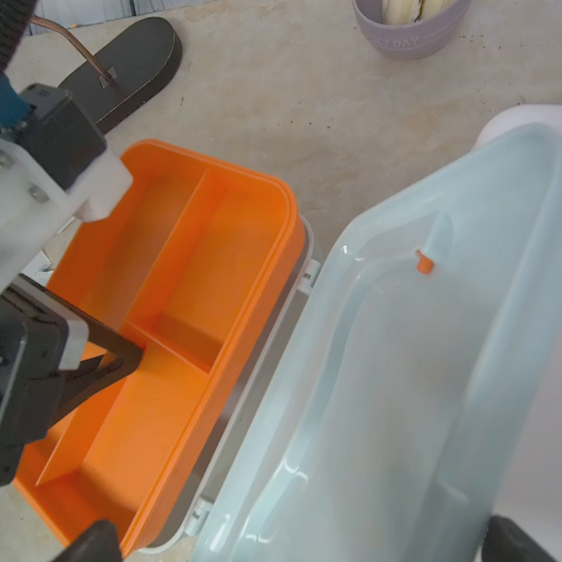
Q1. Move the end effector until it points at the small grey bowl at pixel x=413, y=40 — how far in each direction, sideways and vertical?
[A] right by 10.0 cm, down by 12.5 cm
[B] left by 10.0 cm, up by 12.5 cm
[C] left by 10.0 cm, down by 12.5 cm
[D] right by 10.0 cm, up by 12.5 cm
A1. D

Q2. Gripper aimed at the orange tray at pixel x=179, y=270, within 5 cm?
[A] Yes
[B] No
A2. B

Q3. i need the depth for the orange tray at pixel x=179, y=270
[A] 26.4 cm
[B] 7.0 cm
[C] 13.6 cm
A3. A

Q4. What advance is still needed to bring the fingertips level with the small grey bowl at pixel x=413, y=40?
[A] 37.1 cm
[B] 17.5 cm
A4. A

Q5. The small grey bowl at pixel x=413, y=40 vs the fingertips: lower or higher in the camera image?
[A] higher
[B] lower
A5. A

